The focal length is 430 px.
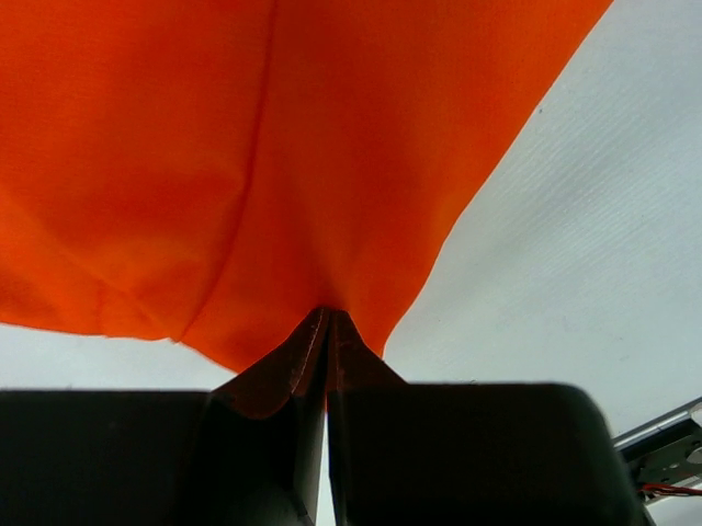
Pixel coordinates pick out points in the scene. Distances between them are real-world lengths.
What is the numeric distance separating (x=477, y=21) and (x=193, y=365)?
193 millimetres

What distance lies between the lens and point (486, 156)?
14.9cm

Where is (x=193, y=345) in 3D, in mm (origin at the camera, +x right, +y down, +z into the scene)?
(-68, 34, 190)

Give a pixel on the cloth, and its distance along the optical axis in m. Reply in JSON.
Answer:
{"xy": [219, 164], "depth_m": 0.143}

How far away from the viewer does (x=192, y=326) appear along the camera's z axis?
184mm

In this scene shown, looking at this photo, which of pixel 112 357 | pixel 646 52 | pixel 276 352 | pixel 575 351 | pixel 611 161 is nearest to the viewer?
pixel 276 352

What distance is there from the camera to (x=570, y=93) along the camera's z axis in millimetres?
143

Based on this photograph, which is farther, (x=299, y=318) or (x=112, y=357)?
(x=112, y=357)

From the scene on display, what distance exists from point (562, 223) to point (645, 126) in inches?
1.75

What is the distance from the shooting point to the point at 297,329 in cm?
12.3

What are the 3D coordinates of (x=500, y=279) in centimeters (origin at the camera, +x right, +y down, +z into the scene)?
(7.0, 0.5, 19.5)

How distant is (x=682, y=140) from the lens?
157mm

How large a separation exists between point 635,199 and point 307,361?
0.154 m

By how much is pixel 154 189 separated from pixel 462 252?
0.123m

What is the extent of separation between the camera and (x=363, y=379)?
0.086m

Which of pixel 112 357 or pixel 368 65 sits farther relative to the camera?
pixel 112 357

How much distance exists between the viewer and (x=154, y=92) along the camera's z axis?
12.9cm

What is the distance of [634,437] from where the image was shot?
30.7 centimetres
